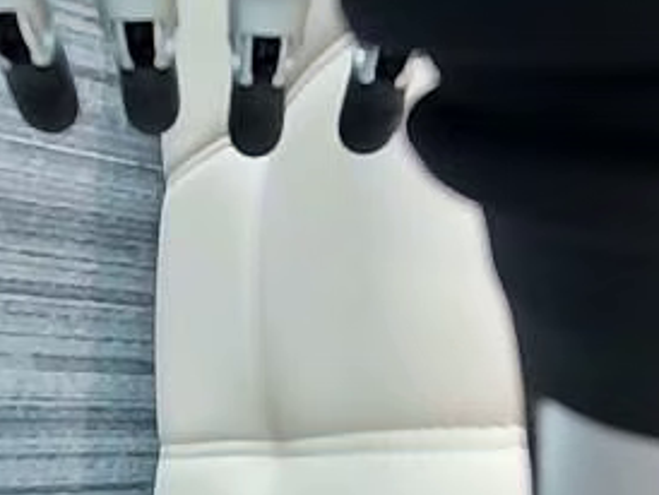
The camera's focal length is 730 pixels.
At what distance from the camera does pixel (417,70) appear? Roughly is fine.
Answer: About 19 cm.
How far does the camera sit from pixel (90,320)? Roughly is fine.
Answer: It's roughly 54 cm from the lens.
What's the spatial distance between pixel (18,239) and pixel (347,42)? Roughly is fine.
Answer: Looks like 32 cm.
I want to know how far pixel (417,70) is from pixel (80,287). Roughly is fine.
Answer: It comes to 43 cm.
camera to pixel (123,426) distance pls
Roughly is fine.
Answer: About 54 cm from the camera.
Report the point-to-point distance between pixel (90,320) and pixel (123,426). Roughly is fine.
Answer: Best guess: 9 cm.
